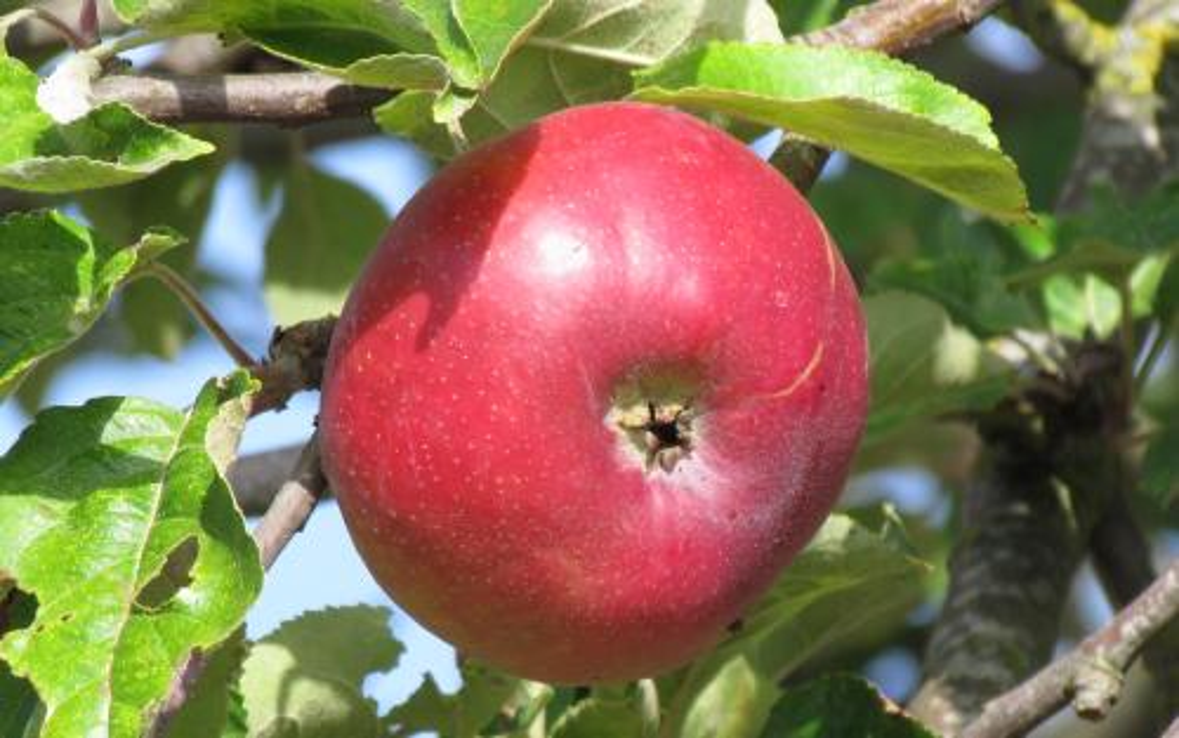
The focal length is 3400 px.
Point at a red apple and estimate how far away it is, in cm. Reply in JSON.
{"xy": [595, 392], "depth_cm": 46.2}
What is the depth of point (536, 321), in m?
0.458
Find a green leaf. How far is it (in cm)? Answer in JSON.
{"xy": [850, 114], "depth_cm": 47.3}
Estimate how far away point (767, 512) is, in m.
0.473
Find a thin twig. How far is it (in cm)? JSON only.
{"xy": [241, 97], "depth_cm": 49.9}
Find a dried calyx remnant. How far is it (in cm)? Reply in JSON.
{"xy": [656, 416], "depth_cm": 47.0}
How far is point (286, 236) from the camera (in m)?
0.729
